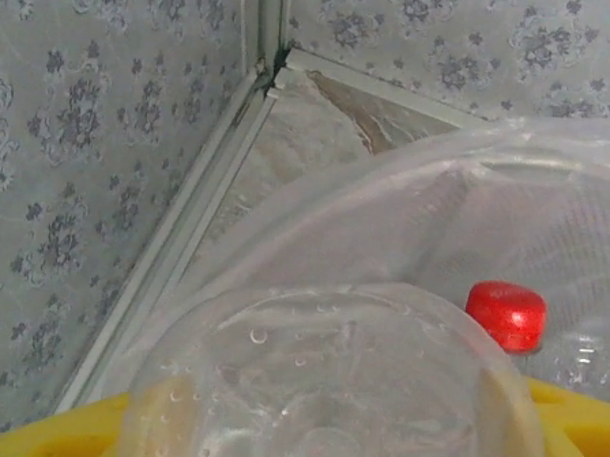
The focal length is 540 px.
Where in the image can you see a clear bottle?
[326,415]

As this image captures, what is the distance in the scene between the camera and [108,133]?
13.90 inches

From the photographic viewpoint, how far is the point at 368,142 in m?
0.512

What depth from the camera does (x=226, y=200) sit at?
0.475m

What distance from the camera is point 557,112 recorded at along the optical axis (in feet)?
1.663

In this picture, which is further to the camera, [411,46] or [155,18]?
[411,46]

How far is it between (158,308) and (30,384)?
0.338ft

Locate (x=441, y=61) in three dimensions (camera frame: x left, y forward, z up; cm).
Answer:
(-13.4, 50.9, 16.3)

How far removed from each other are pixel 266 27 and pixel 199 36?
115 millimetres

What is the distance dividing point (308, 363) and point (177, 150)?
434 mm

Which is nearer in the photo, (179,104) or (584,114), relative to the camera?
(179,104)

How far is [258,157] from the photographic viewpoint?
1.623 feet

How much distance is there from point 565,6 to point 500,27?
0.056m

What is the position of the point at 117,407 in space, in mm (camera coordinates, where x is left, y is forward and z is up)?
(27, 80, -26)

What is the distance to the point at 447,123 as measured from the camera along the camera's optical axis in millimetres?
534

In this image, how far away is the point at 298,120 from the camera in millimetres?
515

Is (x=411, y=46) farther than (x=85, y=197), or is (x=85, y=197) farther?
(x=411, y=46)

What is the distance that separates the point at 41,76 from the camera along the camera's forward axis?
266 mm
